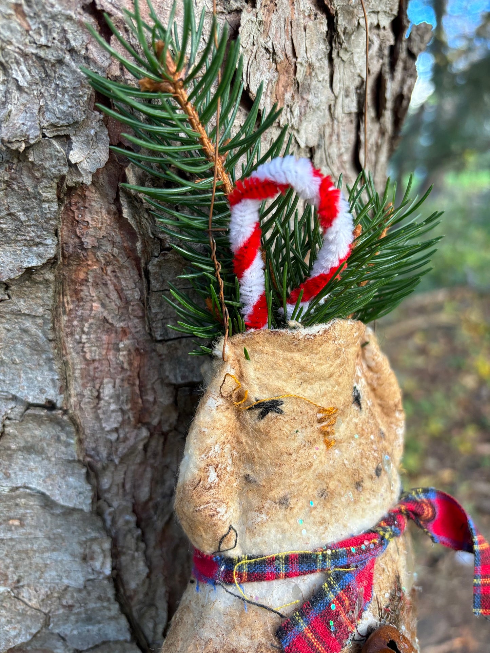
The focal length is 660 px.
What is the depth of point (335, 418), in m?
0.211
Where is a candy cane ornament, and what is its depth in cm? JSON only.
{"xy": [253, 232], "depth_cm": 19.0}
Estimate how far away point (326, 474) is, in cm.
21.3
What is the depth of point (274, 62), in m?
0.225
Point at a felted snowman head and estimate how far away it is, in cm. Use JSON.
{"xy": [291, 441], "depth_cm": 20.5}
